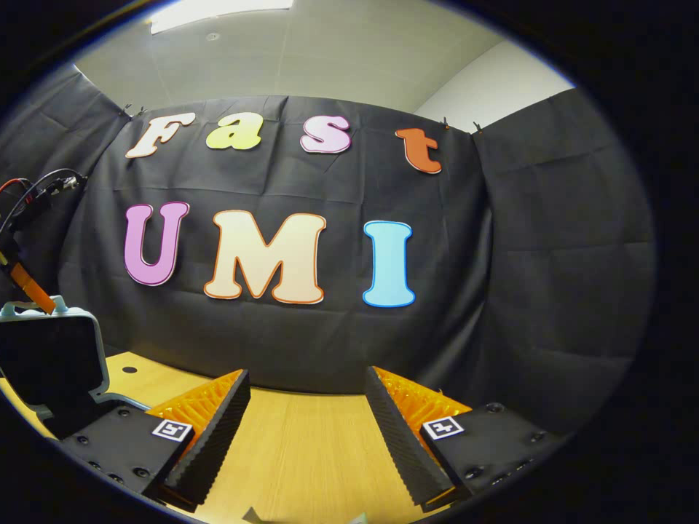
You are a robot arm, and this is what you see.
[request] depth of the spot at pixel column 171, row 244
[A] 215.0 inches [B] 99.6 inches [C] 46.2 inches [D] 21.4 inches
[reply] [D] 21.4 inches
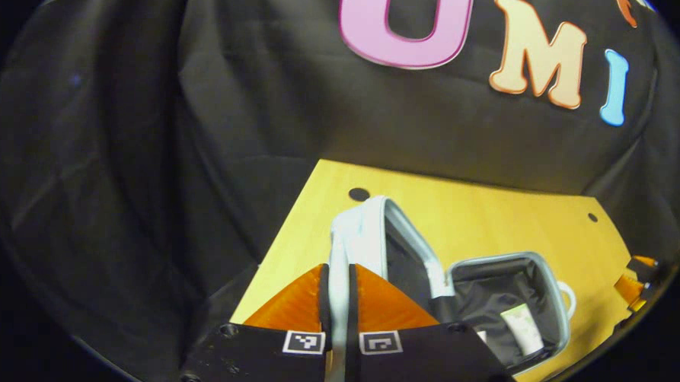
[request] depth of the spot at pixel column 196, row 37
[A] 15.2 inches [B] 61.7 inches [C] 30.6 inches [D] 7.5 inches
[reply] [A] 15.2 inches
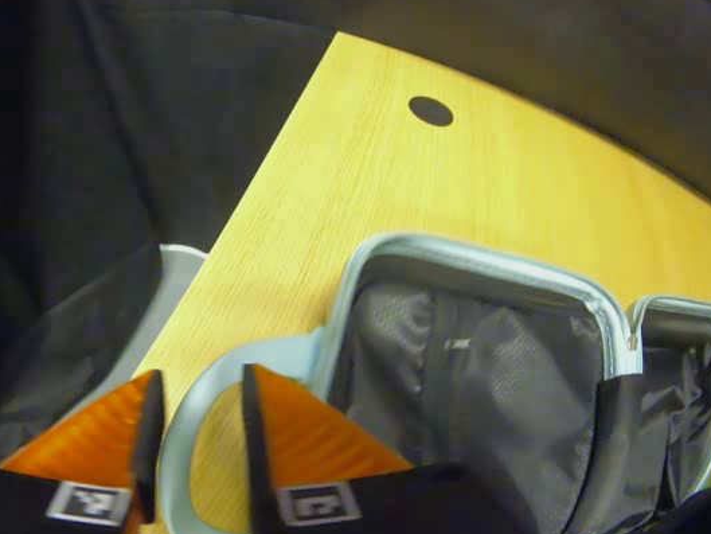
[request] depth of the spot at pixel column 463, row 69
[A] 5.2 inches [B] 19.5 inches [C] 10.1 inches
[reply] [B] 19.5 inches
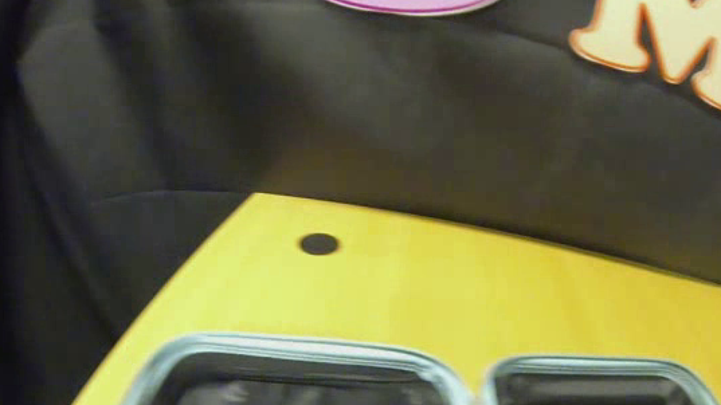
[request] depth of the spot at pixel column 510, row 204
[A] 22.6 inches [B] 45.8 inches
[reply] [A] 22.6 inches
